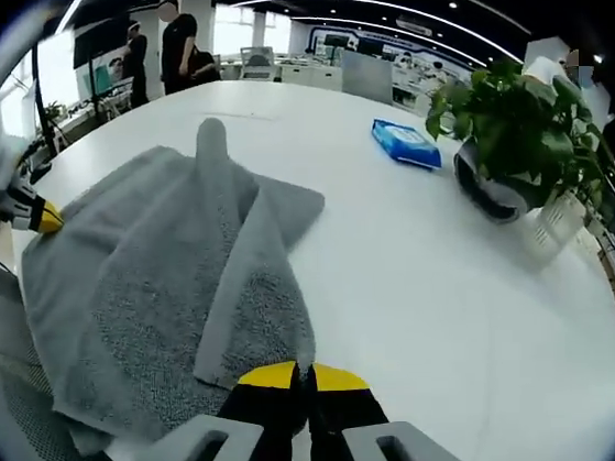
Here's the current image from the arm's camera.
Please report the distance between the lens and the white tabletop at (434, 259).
0.224 m
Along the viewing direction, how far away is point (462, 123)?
0.304 m
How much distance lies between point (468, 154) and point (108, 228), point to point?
0.488 m
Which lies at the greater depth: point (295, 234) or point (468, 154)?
point (468, 154)
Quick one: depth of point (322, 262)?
0.202 m
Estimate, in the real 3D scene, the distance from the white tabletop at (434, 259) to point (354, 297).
0.111 m
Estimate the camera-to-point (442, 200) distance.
0.321 m
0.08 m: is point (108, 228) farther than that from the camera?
yes
